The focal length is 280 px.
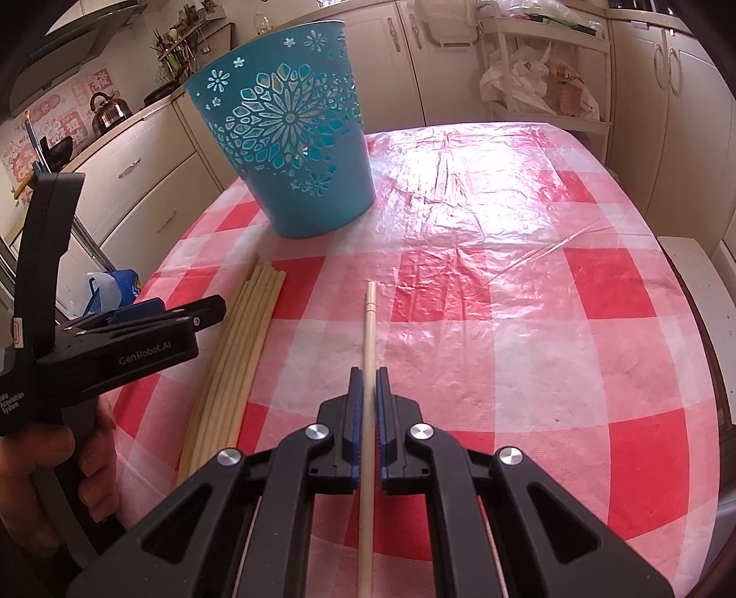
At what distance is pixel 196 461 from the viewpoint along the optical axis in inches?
4.76

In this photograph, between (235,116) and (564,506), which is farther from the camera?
(235,116)

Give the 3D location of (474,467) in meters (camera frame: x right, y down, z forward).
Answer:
(0.030, 0.046, 0.068)

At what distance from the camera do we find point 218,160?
1179mm

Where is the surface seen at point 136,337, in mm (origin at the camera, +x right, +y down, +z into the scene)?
(-102, 13, 91)

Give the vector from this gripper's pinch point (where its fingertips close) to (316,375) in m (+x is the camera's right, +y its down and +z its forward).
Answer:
(-0.029, -0.001, 0.014)

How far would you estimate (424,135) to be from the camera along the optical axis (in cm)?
30.9

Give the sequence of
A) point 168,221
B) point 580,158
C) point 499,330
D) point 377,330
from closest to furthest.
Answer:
point 499,330, point 377,330, point 580,158, point 168,221

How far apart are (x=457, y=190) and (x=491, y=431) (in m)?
0.190

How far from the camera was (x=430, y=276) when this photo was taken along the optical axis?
167 millimetres

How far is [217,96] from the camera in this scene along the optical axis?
0.388 ft

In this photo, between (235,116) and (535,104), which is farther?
(535,104)

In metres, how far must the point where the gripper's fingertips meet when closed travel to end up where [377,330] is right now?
0.033

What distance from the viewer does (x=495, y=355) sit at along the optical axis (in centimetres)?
12.4

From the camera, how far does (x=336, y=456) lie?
0.073 metres

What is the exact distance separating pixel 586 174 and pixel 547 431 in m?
0.247

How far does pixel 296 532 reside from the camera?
44 millimetres

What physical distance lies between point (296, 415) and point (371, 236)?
134 mm

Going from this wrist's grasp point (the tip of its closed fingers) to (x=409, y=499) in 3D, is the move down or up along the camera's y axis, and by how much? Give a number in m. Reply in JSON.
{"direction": "down", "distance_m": 0.041}

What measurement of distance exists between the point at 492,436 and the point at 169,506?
0.116 m

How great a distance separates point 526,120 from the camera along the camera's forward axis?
561 millimetres

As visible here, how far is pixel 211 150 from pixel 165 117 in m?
0.338

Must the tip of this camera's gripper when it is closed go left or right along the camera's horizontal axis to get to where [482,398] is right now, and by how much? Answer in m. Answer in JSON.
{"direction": "right", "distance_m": 0.048}

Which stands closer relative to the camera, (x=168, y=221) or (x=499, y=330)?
(x=499, y=330)

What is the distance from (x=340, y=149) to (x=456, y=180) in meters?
0.110

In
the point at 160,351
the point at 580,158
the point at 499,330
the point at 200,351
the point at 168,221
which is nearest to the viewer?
the point at 160,351

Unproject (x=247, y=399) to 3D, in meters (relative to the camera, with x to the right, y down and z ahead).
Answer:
(-0.069, 0.051, 0.143)
